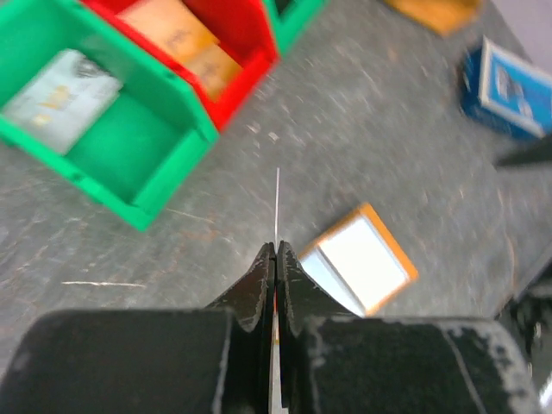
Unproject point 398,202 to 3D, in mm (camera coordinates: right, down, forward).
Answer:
(150, -7, 431)

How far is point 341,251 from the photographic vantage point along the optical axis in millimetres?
372

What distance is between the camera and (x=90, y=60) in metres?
0.323

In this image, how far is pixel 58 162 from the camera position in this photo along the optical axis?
0.243 m

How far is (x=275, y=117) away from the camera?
39.8 cm

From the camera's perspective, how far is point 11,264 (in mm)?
288

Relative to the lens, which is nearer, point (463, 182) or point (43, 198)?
point (43, 198)

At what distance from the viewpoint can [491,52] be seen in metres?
0.500

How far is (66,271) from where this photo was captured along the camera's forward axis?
0.984ft

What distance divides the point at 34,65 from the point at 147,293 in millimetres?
230

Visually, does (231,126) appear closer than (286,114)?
Yes

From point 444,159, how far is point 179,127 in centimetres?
35.6

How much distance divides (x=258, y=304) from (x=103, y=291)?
0.278m

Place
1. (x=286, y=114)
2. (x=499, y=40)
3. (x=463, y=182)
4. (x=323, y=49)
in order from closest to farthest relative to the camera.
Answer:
(x=286, y=114)
(x=323, y=49)
(x=463, y=182)
(x=499, y=40)

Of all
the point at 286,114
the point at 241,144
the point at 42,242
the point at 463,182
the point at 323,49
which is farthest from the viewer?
the point at 463,182

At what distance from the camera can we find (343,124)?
42.7 centimetres

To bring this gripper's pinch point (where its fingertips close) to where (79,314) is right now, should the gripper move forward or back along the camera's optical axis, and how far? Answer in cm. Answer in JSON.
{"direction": "back", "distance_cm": 11.6}

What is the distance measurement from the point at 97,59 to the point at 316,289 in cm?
33.3

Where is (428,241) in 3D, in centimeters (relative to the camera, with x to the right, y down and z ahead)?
(18.9, 4.4, 43.3)

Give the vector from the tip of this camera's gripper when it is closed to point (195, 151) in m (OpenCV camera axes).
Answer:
(-0.080, -0.074, 0.173)

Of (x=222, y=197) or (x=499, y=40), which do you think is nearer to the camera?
(x=222, y=197)

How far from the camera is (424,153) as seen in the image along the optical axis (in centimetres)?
46.1

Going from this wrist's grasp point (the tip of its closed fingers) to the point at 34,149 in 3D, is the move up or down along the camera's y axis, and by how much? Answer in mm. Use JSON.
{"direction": "up", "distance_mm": 62}

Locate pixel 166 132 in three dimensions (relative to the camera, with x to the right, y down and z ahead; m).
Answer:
(-0.118, -0.078, 0.349)

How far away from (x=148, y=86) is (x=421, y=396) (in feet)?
1.101

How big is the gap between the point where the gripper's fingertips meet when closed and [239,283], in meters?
0.052
